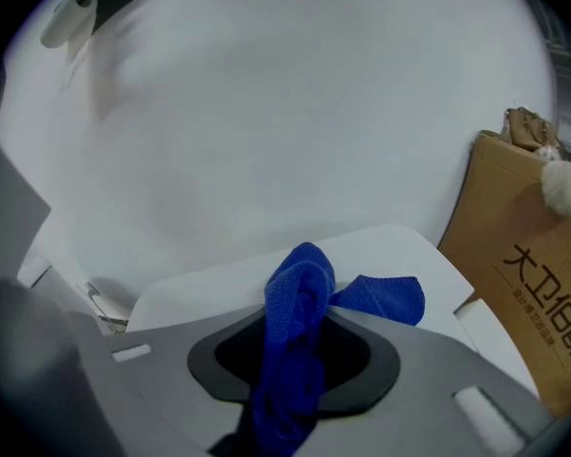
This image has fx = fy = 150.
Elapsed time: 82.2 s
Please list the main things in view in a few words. Cloth, box with printed writing, smooth white surfaces
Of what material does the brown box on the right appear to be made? The box appears to be made of cardboard.
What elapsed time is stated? The stated elapsed time is 82.2 s.
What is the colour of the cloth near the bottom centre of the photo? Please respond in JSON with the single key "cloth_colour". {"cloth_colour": "blue"}
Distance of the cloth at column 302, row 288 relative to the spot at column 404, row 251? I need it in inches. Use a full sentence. The distance from the spot at column 404, row 251 to the cloth at column 302, row 288 is 5.9 in.
